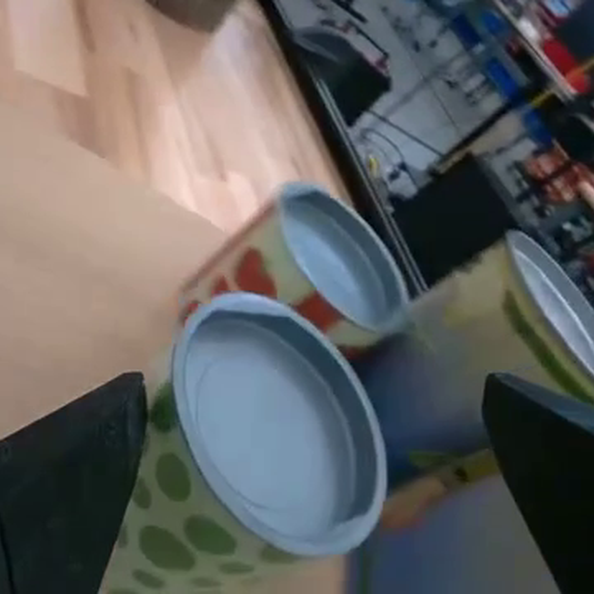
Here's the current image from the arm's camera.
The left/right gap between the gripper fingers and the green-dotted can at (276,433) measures 1.0 centimetres left.
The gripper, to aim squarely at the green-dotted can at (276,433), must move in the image down.
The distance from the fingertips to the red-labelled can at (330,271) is 8.6 centimetres.
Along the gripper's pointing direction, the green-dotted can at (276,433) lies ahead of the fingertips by 1.2 centimetres.
